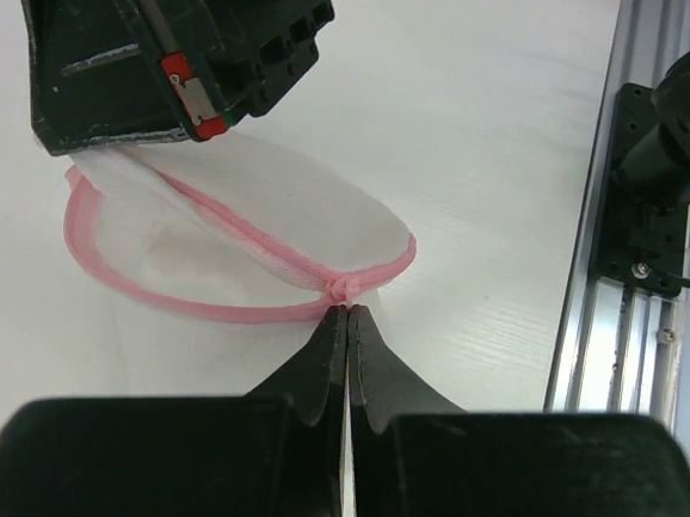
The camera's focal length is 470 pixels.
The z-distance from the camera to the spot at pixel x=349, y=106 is 41.1 cm.
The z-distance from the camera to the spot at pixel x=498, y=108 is 42.2 cm.
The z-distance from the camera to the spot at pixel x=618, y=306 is 36.4 cm.
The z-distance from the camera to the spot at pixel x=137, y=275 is 34.0 cm.
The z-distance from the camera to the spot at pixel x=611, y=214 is 38.0 cm.
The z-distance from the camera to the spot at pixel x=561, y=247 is 37.9 cm.
